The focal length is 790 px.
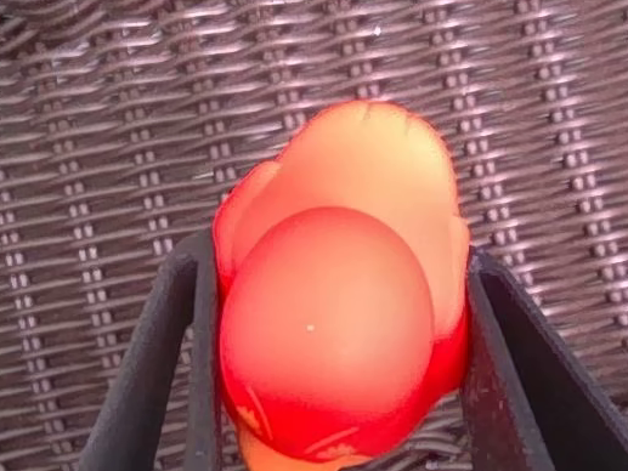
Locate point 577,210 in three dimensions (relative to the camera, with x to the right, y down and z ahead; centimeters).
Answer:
(6.6, -0.6, 20.1)

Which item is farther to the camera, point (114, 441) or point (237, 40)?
point (237, 40)

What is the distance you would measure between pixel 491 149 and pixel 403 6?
4.4cm

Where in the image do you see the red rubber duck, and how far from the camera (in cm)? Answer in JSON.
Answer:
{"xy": [335, 322], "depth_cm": 9.5}

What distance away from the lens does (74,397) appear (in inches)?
8.07

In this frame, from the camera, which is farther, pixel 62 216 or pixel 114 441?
pixel 62 216

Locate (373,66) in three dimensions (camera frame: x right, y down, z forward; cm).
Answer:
(1.5, -4.4, 20.8)

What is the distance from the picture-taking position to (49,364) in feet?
0.677

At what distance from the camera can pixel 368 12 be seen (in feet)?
0.685

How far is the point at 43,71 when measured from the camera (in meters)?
0.214

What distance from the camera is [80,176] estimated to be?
210mm

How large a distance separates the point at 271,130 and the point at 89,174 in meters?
0.051

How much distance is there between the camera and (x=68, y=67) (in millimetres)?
213

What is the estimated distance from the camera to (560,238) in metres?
0.200

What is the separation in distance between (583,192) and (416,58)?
5.4 cm

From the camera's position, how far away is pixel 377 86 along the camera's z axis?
20.7 cm
